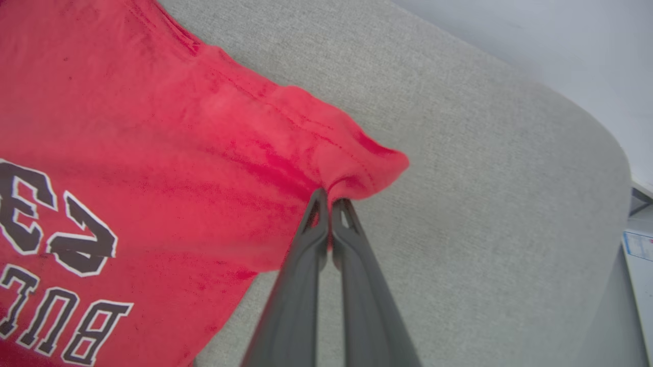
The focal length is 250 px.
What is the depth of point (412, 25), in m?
0.227
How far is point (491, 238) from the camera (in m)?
0.226
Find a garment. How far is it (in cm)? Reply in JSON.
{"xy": [128, 128], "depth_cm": 17.7}
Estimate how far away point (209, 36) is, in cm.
19.8
